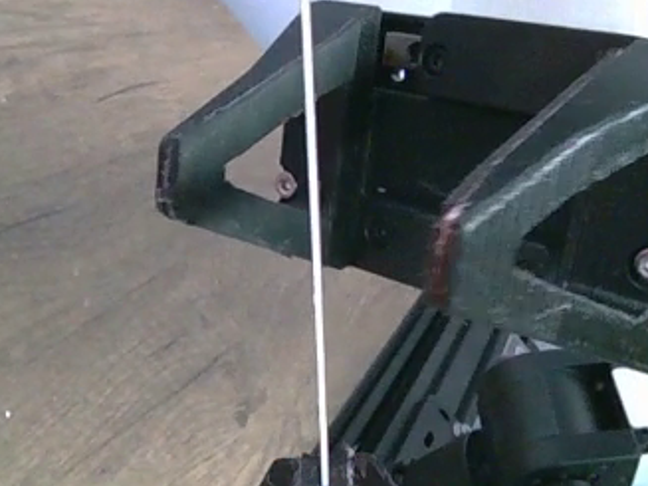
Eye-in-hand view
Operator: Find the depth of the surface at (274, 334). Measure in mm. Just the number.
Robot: 489
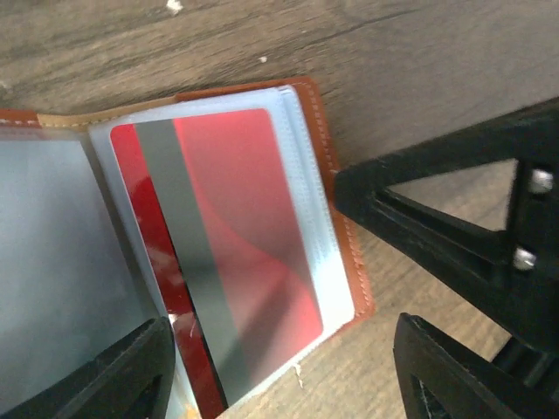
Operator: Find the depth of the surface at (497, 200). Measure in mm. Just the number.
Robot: 198
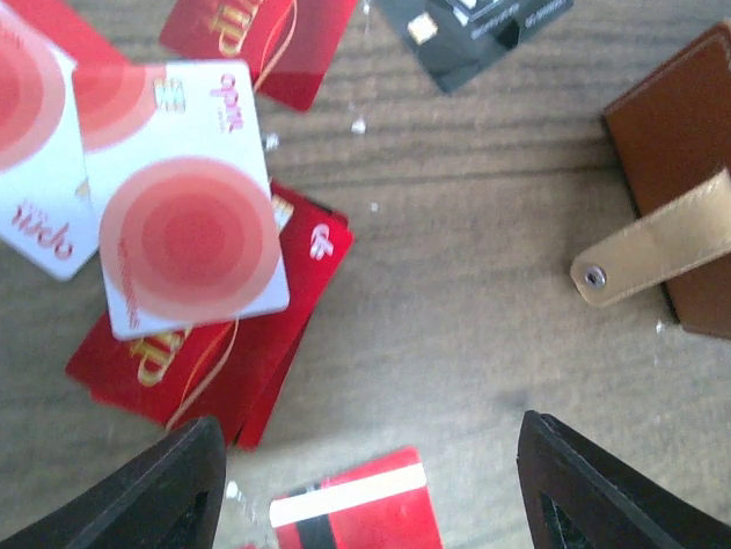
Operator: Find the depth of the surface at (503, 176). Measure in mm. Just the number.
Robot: 183
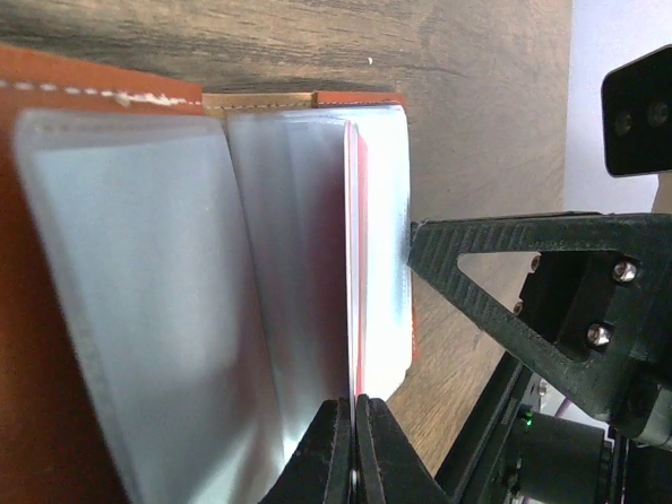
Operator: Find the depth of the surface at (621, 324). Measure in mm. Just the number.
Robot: 130
